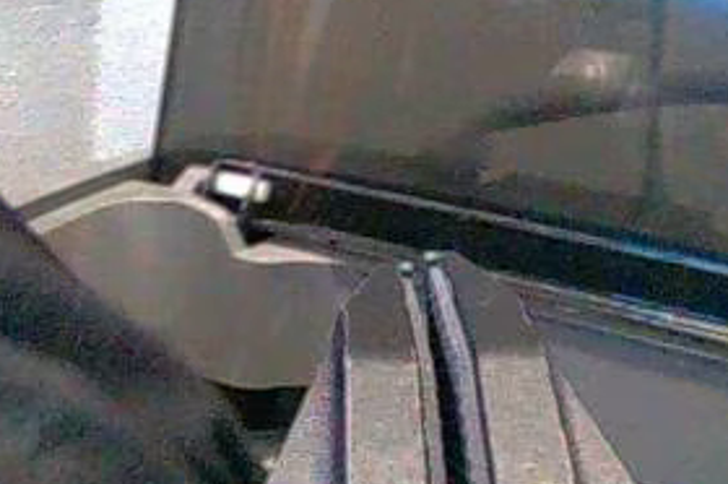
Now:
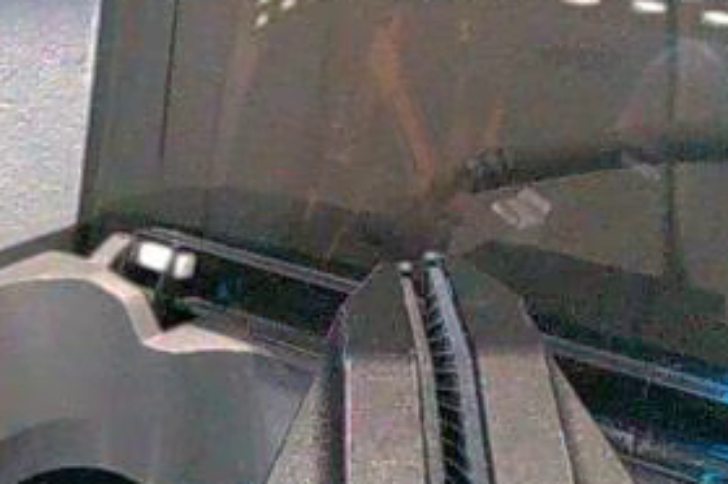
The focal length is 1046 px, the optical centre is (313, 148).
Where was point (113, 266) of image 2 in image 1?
[196, 192]
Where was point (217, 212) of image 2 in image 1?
[287, 144]
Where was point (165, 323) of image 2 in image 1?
[248, 240]
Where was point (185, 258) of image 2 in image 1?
[264, 185]
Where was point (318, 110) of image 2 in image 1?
[387, 54]
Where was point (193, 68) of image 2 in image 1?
[269, 18]
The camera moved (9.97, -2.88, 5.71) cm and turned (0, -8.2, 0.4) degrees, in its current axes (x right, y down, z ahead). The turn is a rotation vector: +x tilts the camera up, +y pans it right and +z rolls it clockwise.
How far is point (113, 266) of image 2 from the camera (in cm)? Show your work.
Same point in image 1: (196, 192)
Lens distortion: small
Without the rotation = (196, 192) rotated by (0, 8.2, -0.4) degrees = (347, 192)
Shift in x = 347 - 113 = 234 px
Pixels from centre = 347 - 313 = 34 px
Depth = (focal length * move right - pixels from centre * move ahead) / shift = (1046 * 9.97 - 34 * 5.71) / 234 = (10428.62 - 194.14) / 234 = 10234.48 / 234 = 43.7 cm
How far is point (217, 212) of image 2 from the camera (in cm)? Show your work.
Same point in image 1: (287, 144)
Lens distortion: small
Without the rotation = (287, 144) rotated by (0, 8.2, -0.4) degrees = (437, 144)
Shift in x = 437 - 217 = 220 px
Pixels from centre = 437 - 313 = 124 px
Depth = (focal length * move right - pixels from centre * move ahead) / shift = (1046 * 9.97 - 124 * 5.71) / 220 = (10428.62 - 708.04) / 220 = 9720.58 / 220 = 44.2 cm
